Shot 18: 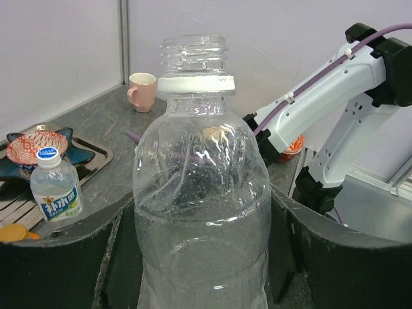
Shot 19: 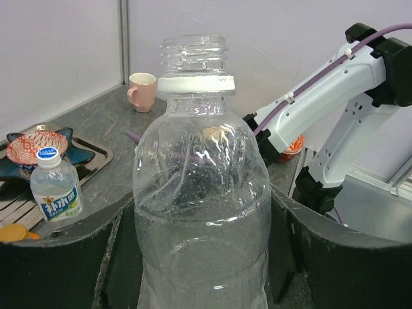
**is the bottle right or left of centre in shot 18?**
left

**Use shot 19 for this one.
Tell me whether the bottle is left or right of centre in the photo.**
left

